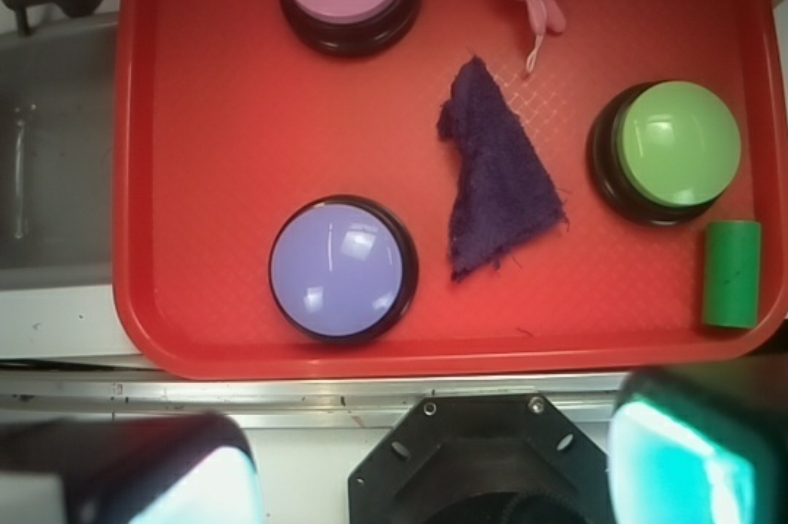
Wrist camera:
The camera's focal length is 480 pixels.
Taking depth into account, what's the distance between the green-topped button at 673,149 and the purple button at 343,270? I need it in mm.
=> Best guess: 195 mm.
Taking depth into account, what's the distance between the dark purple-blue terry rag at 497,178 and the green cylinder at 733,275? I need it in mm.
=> Best guess: 149 mm.
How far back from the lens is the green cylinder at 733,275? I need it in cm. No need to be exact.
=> The camera is 27 cm from the green cylinder at 733,275.
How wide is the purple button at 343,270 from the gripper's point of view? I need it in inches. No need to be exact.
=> About 3 in, judging by the image.
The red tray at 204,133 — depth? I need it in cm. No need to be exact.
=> 29 cm, roughly.
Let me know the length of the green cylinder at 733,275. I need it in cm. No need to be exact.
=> Best guess, 6 cm.
